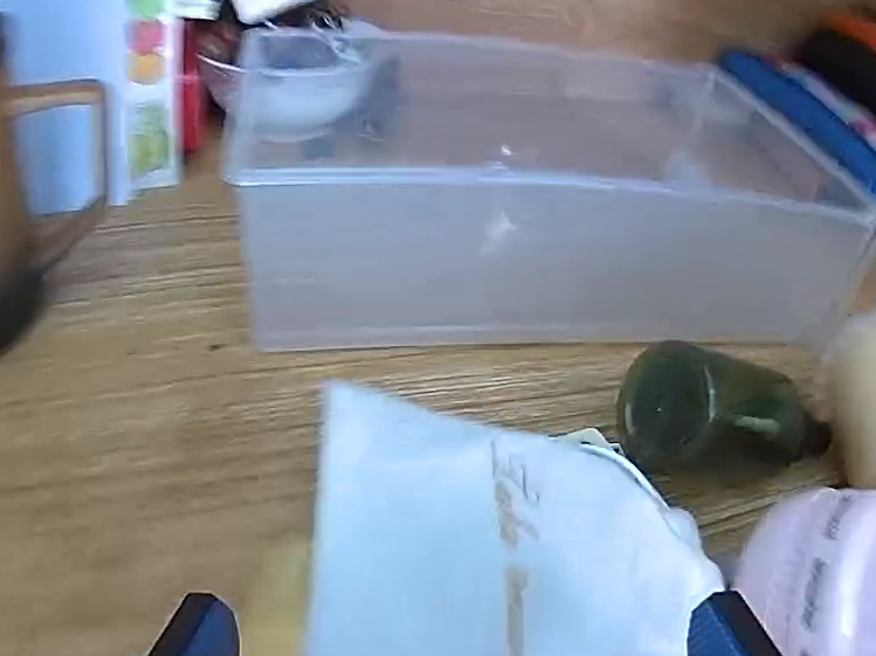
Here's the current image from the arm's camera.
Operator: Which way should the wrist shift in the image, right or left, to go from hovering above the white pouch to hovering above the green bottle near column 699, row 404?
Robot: right
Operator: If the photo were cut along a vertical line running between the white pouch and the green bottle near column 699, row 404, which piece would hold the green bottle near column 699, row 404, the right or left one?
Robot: right
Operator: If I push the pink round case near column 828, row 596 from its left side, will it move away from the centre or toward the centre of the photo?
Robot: away from the centre
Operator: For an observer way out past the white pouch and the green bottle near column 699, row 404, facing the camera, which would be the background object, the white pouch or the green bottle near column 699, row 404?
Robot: the white pouch
